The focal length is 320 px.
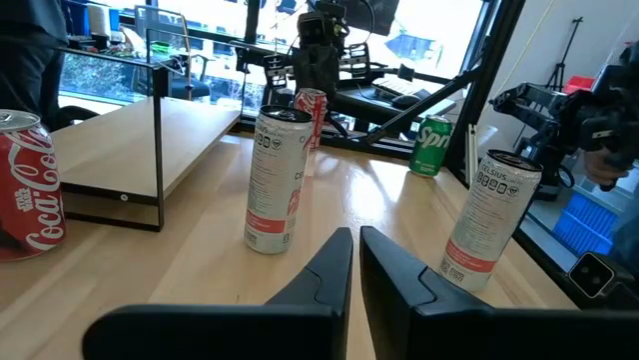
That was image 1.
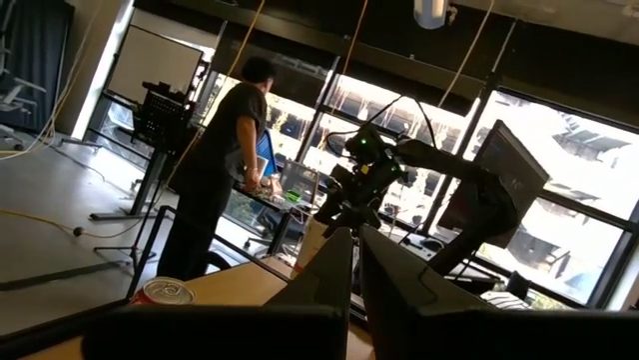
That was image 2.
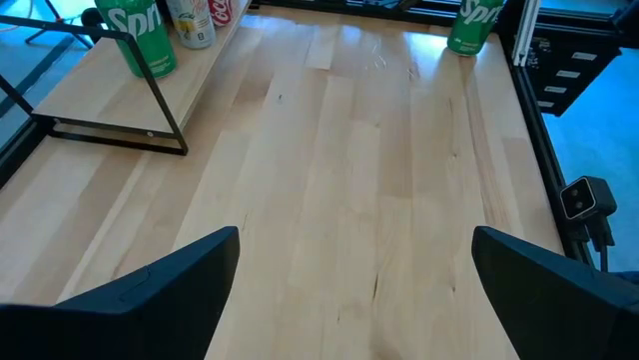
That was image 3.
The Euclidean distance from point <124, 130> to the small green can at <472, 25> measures 0.579 metres.
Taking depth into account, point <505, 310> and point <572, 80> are 0.849 metres apart.
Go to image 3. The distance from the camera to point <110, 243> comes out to 0.375 metres.
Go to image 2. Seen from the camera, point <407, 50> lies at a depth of 3.461 metres.
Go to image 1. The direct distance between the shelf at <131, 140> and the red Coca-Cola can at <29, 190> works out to 0.208 metres.
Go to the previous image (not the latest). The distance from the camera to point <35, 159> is 3.224 metres.
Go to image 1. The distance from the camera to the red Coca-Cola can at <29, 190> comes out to 0.269 metres.
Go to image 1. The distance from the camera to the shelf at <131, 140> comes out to 0.463 metres.
